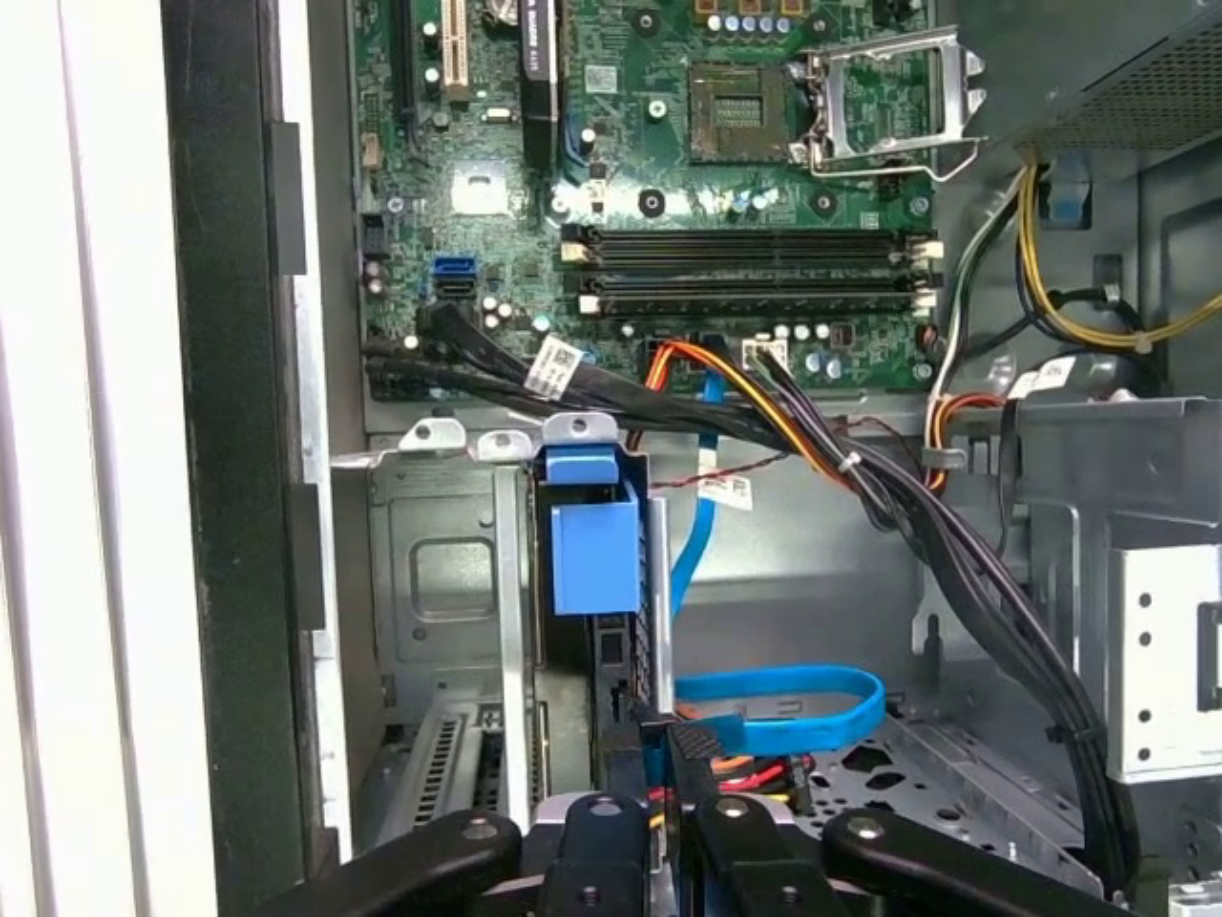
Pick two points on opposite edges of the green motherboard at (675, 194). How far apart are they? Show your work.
Real size ≈ 24.2 cm
Edge pixels: (361, 194), (930, 194)
Size in the image = 930 − 361 = 569 px
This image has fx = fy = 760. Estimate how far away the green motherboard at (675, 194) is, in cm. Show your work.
Distance = focal length × real size / size in the image = 760 × 24.2 / 569 = 32.3 cm
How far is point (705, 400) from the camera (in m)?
0.279
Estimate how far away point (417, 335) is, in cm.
30.7
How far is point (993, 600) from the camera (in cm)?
23.6
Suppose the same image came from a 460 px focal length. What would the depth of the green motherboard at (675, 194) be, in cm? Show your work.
Distance = focal length × real size / size in the image = 460 × 24.2 / 569 = 19.6 cm
